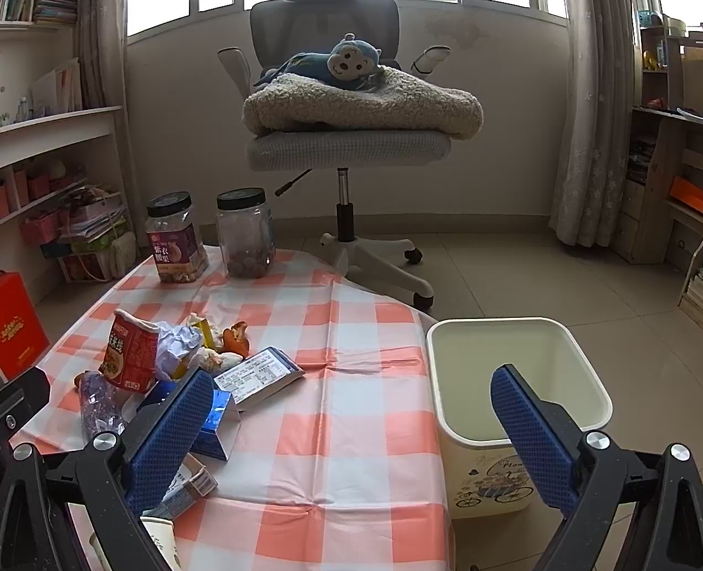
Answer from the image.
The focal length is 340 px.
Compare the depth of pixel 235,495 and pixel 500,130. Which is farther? pixel 500,130
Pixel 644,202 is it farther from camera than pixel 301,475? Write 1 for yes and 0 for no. 1
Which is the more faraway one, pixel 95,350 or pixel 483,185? pixel 483,185
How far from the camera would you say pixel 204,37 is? about 110.6 centimeters
